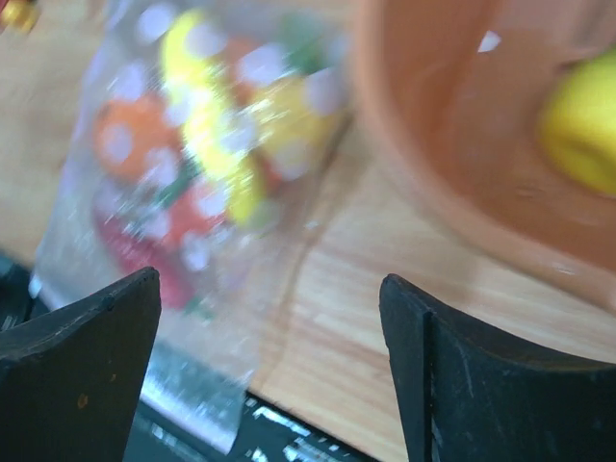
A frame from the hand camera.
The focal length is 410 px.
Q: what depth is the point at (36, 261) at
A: Close to 41.5 centimeters.
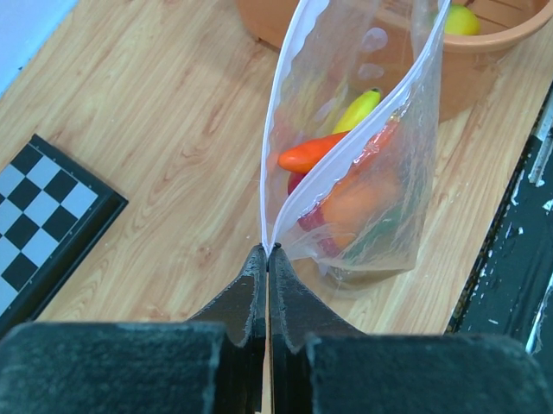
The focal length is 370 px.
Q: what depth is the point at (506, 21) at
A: Close to 46.9 centimeters.
